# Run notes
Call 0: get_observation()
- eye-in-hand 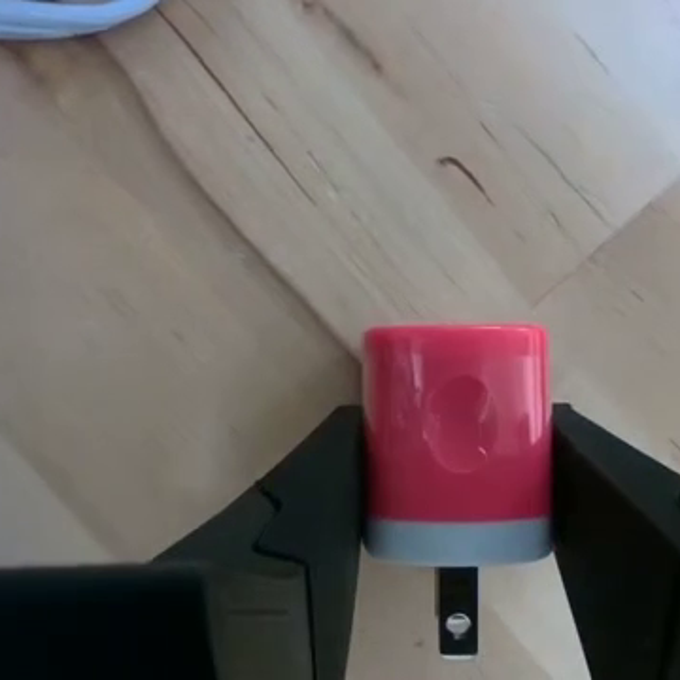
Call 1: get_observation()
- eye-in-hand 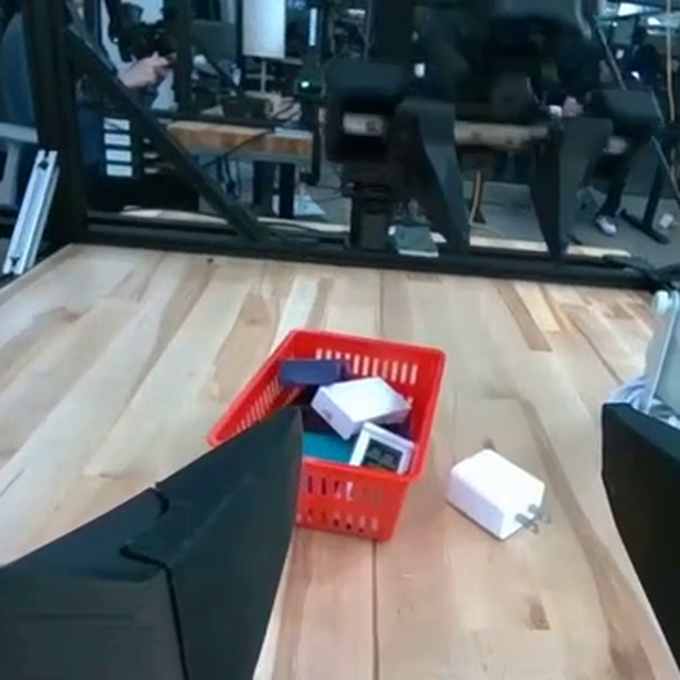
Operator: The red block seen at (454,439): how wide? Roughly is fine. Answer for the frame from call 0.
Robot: It measures about 3 cm.
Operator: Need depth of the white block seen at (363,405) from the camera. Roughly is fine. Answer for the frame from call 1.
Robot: Estimated at 39 cm.
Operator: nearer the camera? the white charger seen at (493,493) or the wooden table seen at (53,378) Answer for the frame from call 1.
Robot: Should be the white charger.
